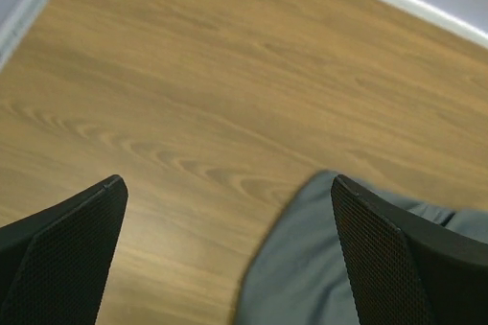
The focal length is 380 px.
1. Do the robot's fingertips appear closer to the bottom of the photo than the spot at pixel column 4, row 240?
No
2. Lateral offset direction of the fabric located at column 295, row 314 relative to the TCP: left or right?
Right
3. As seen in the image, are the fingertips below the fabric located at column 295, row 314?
No
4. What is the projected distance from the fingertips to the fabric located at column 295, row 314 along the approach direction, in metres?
0.008 m
